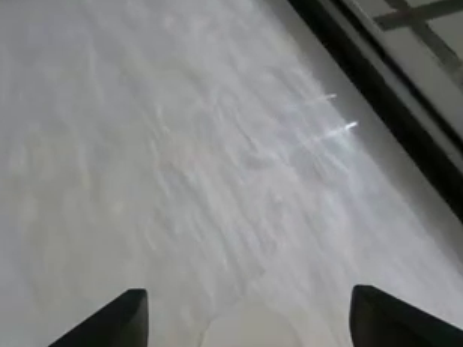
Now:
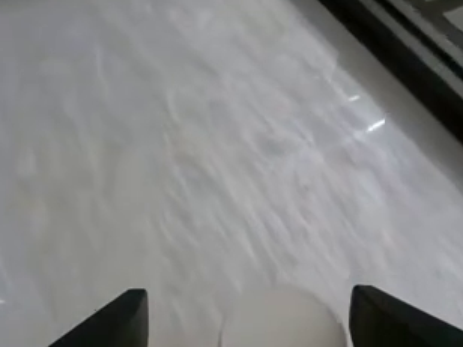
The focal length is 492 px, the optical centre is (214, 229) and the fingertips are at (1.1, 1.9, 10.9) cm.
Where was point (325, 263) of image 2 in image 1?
[290, 275]
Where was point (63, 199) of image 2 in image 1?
[51, 199]
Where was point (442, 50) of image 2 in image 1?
[400, 69]
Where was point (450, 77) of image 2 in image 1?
[406, 96]
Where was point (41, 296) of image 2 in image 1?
[29, 293]
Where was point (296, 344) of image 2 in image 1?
out of view
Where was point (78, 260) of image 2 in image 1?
[65, 260]
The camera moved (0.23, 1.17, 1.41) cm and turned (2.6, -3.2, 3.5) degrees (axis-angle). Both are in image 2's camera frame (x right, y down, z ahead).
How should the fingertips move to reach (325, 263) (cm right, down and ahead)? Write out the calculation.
In image 1: (290, 275)
Lens distortion: small
With the camera's turn undone = (290, 275) rotated by (-2.6, 3.2, -3.5) degrees = (322, 293)
Parallax in y = 293 - 263 = 30 px
Pixels from centre = 293 - 229 = 64 px
Depth = (focal length * move down - pixels from centre * move ahead) / parallax = (492 * 1.17 - 64 * 1.41) / 30 = (575.64 - 90.24) / 30 = 485.4 / 30 = 16.2 cm
Right of the camera = (x - centre x) * depth / focal length = (325 - 214) * 16.2 / 492 = 3.7 cm
Down from the camera = (y - centre y) * depth / focal length = (263 - 229) * 16.2 / 492 = 1.1 cm
Offset = (right, down, depth) - fingertips = (3.7, 1.1, 16.2) - (1.1, 1.9, 10.9) = (2.6, -0.8, 5.3) cm
If I closed now, would that point be between the fingertips? no
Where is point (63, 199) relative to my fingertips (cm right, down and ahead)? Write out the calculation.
In image 1: (51, 199)
Lens distortion: small
With the camera's turn undone = (51, 199) rotated by (-2.6, 3.2, -3.5) degrees = (80, 231)
Parallax in y = 231 - 199 = 32 px
Pixels from centre = 231 - 229 = 2 px
Depth = (focal length * move down - pixels from centre * move ahead) / parallax = (492 * 1.17 - 2 * 1.41) / 32 = (575.64 - 2.82) / 32 = 572.82 / 32 = 17.9 cm
Right of the camera = (x - centre x) * depth / focal length = (63 - 214) * 17.9 / 492 = -5.5 cm
Down from the camera = (y - centre y) * depth / focal length = (199 - 229) * 17.9 / 492 = -1.1 cm
Offset = (right, down, depth) - fingertips = (-5.5, -1.1, 17.9) - (1.1, 1.9, 10.9) = (-6.6, -3.0, 7.0) cm
If I closed now, would that point be between the fingertips? no
